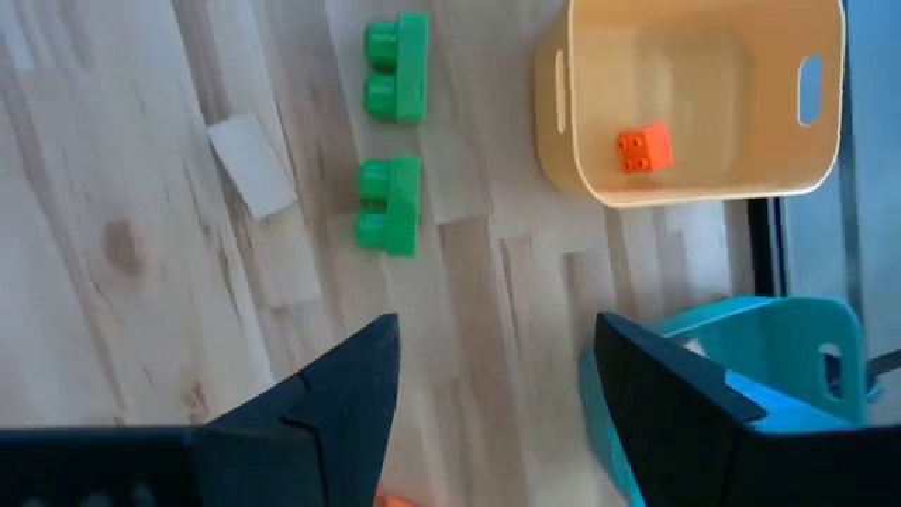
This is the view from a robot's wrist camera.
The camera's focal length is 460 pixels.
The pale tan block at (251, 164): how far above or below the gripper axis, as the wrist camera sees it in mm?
Up 10 millimeters
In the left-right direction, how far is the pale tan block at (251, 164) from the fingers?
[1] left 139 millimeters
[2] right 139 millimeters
1
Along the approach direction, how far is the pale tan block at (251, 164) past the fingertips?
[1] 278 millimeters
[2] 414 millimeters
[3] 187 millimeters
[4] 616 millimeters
3
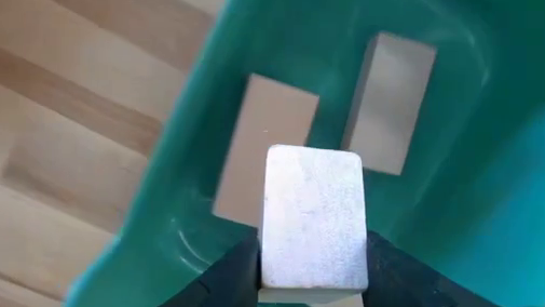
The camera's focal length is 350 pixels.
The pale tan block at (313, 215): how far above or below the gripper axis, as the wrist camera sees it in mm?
Up 13 millimeters
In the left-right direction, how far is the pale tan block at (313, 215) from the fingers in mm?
Right 1 millimeter
